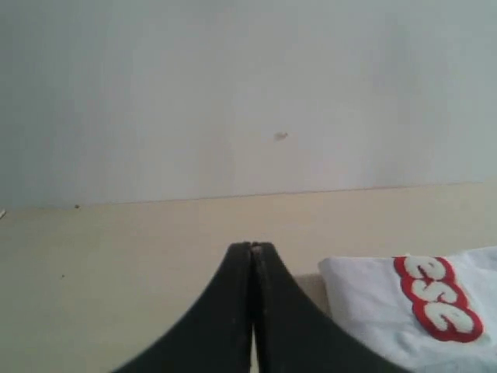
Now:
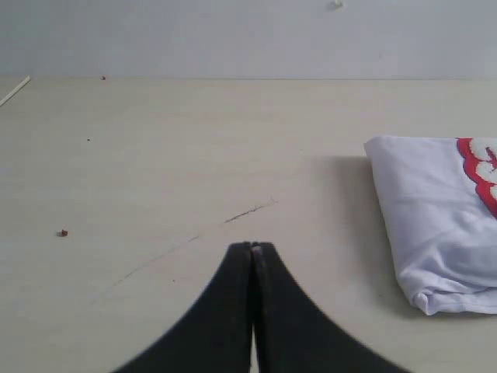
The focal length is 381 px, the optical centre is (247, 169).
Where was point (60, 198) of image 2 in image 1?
[37, 344]
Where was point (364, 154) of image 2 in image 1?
[318, 272]
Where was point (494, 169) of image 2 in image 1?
[426, 286]
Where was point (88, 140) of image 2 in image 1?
[64, 276]
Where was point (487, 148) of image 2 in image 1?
[418, 266]
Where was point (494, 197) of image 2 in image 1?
[427, 316]
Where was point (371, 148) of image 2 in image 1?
[324, 268]
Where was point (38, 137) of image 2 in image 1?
[14, 276]
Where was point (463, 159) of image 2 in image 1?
[400, 278]
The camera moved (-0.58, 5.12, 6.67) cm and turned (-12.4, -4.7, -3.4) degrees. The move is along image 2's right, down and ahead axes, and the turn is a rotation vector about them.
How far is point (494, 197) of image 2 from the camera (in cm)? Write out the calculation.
In image 1: (427, 316)
Lens distortion: small
Corrected for the turn = (427, 316) rotated by (12.4, 4.7, 3.4) degrees = (448, 242)
Parallax in x = 448 - 494 = -46 px
Pixels from centre = 448 - 247 = 201 px
Depth = (focal length * move right - pixels from centre * move ahead) / parallax = (381 * (-0.58) - 201 * 6.67) / (-46) = (-220.98 - 1340.67) / (-46) = -1561.65 / (-46) = 33.9 cm
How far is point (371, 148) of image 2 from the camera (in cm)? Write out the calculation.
In image 1: (324, 268)
Lens distortion: small
Corrected for the turn = (324, 268) rotated by (12.4, 4.7, 3.4) degrees = (351, 190)
Parallax in y = 190 - 148 = 42 px
Pixels from centre = 190 - 169 = 21 px
Depth = (focal length * move down - pixels from centre * move ahead) / parallax = (381 * 5.12 - 21 * 6.67) / 42 = (1950.72 - 140.07) / 42 = 1810.65 / 42 = 43.1 cm
